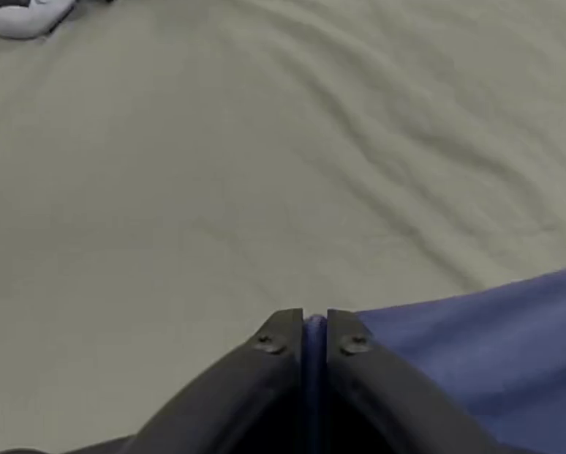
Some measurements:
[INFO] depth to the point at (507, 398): 15.8 cm
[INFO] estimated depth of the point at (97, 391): 20.0 cm
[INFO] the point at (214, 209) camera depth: 25.3 cm
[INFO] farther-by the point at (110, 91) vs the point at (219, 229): 7.7 cm
